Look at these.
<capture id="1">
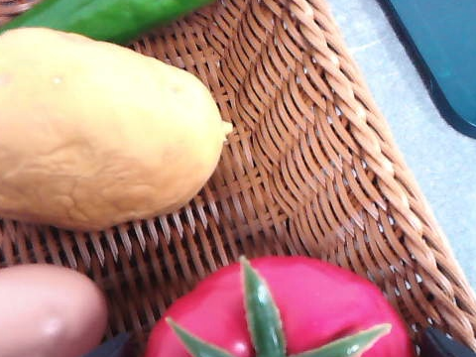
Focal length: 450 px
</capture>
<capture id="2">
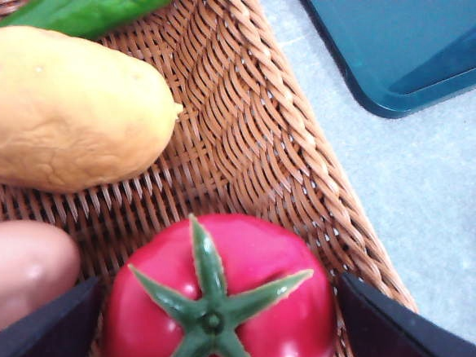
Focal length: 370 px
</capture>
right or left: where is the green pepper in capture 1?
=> left
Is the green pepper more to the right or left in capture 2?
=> left
